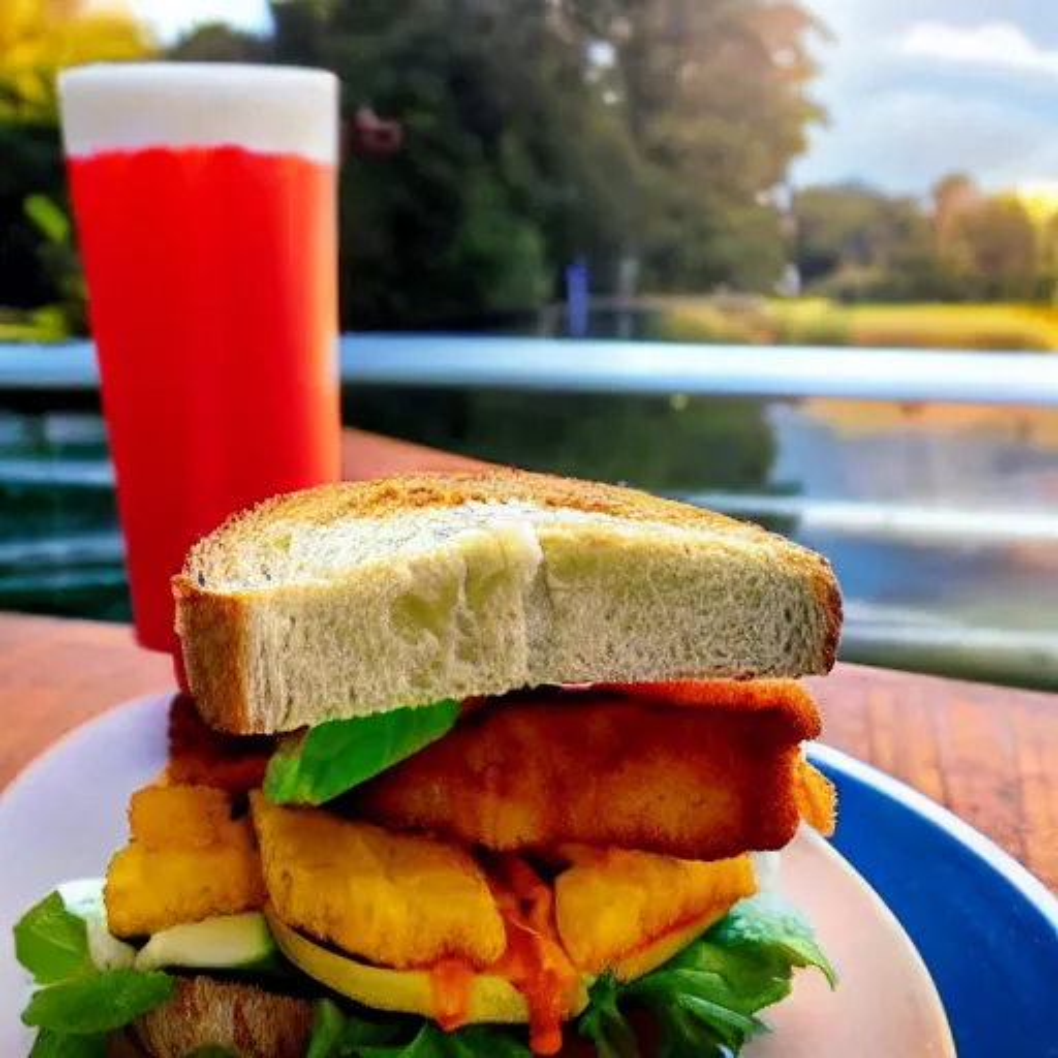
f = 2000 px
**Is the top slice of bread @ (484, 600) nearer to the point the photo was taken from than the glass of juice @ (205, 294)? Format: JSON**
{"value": true}

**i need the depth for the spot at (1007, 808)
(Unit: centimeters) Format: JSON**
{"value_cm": 45.4}

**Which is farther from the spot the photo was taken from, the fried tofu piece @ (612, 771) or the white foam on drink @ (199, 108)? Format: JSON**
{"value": "white foam on drink"}

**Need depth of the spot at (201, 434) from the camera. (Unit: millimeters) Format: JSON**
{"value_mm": 556}

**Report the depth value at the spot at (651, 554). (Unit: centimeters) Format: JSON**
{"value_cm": 32.9}

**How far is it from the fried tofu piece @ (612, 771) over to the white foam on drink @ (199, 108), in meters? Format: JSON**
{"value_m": 0.259}

